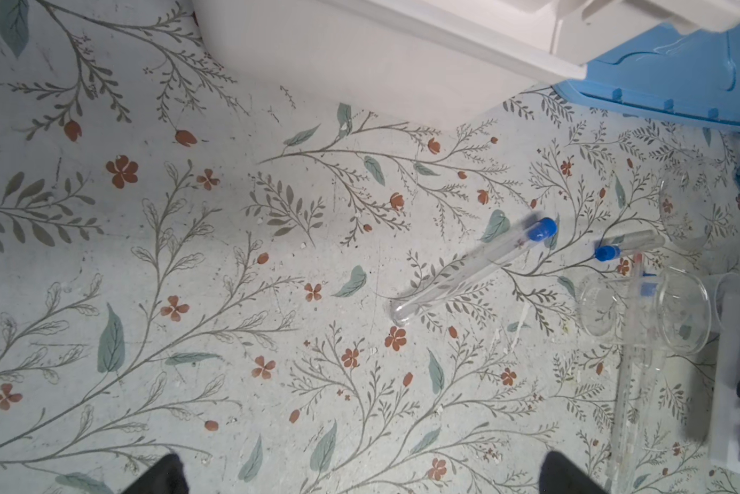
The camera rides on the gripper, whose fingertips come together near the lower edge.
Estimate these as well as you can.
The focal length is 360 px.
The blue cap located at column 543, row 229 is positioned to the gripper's right.
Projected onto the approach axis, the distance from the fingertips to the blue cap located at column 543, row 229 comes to 21.3 centimeters.
